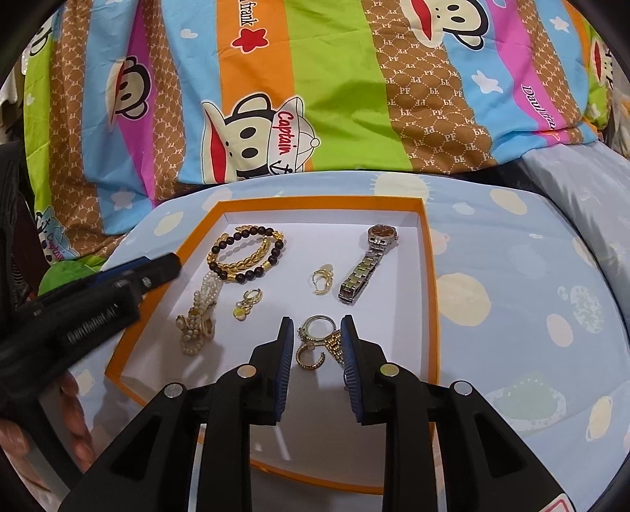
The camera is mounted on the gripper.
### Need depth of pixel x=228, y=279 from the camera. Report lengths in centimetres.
19.9

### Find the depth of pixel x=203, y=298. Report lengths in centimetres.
17.8

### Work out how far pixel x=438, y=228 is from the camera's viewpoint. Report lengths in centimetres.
20.2

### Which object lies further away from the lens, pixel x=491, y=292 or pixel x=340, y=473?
pixel x=491, y=292

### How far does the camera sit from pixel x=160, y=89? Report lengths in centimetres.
37.4

